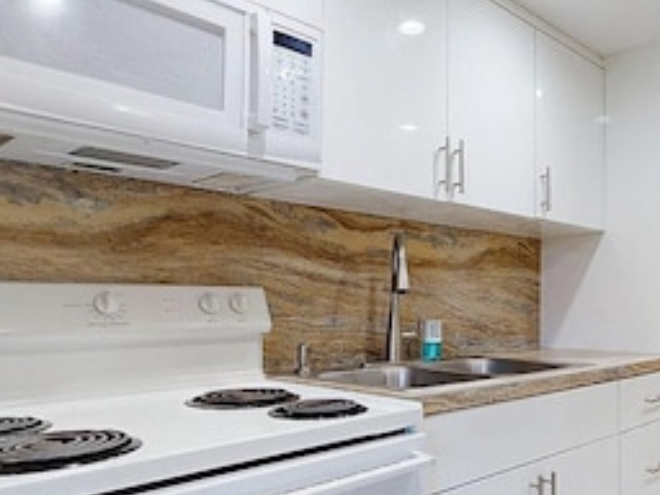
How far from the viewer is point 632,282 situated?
2.33 meters

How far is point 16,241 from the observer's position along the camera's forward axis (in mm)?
1484

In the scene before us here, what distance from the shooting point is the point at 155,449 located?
992 mm

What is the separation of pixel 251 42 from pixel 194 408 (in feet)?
2.50

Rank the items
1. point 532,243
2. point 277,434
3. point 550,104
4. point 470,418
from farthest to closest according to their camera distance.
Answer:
point 532,243 > point 550,104 > point 470,418 > point 277,434

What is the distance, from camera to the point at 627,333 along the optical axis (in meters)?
2.33

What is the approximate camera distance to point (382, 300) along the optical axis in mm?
2092

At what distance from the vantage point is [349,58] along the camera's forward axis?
165cm

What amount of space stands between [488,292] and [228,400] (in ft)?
4.48

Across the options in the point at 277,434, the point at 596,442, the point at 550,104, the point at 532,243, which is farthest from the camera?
the point at 532,243

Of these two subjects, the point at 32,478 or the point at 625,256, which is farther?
the point at 625,256

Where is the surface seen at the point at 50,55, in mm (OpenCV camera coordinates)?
(-445, -314, 1201)

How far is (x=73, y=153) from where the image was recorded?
1404 millimetres

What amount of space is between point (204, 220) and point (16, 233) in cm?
42

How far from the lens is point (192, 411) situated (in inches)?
51.9

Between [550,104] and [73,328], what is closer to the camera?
[73,328]

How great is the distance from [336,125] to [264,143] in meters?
0.26

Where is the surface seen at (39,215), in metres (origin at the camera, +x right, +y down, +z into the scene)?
(-0.59, -0.06, 1.52)

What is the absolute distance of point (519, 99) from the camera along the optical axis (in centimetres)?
213

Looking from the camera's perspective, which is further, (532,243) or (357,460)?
(532,243)

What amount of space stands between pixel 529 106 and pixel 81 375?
5.25ft

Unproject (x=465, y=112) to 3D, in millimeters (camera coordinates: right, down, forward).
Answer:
(429, -409, 1930)

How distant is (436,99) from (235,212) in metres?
0.65
